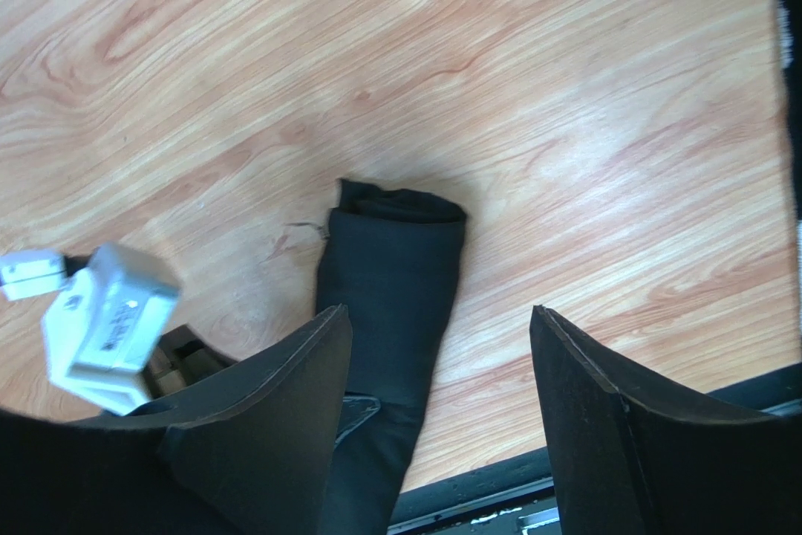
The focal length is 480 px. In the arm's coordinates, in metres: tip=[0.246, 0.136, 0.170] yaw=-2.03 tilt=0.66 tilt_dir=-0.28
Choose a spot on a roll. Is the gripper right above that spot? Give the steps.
Roll: at (390, 279)
Where the gripper would land: (477, 236)
Error right in the picture ~ -0.045 m
Error up in the picture ~ -0.018 m
Picture right, in the arm's axes = (cos(yaw), sin(yaw)) = (cos(-2.03), sin(-2.03)) = (-0.443, -0.896)
Picture up, in the arm's axes = (-sin(yaw), cos(yaw)) = (0.896, -0.443)
Move = error right * picture right + error up * picture up = -0.045 * (-0.443, -0.896) + (-0.018) * (0.896, -0.443) = (0.004, 0.048) m
New position = tip + move = (0.246, 0.136) + (0.004, 0.048) = (0.250, 0.184) m
Length of the move = sqrt(0.004**2 + 0.048**2) = 0.048 m
Lined up (within 0.02 m)? 0.048 >= 0.02, so no
